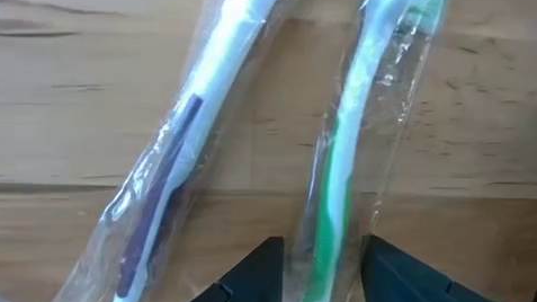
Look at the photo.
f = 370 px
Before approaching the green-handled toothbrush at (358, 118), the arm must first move 0.007 m to the right and 0.039 m up.
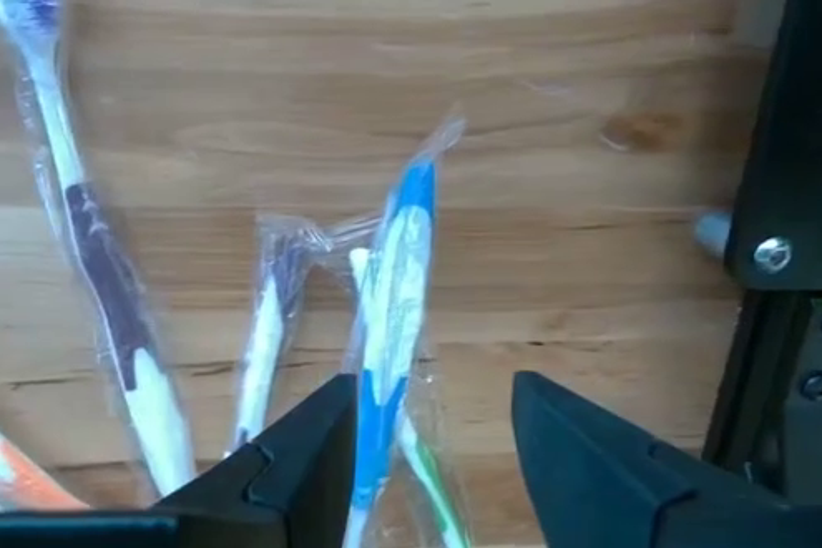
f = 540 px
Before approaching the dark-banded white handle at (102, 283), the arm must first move 0.099 m to the left and 0.003 m up.
